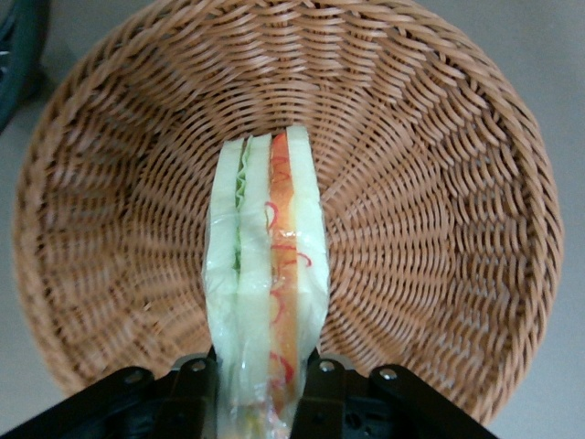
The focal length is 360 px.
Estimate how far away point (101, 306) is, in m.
0.220
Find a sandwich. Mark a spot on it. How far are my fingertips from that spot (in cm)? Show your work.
Where the fingertips would meet: pixel (268, 337), depth ≈ 16.3 cm
Sandwich: pixel (266, 292), depth ≈ 13.6 cm
Forward = object depth − fingertip depth = 13.6 − 16.3 = -2.7 cm
Right of the fingertips ≈ 0.1 cm
Down from the fingertips ≈ -2.6 cm
Distance = √(forward² + right² + down²) = √((-2.7)² + 0.1² + (-2.6)²) = 3.7 cm
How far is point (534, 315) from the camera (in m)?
0.191
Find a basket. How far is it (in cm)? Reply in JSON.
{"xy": [430, 210], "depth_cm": 22.5}
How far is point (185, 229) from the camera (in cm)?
22.8
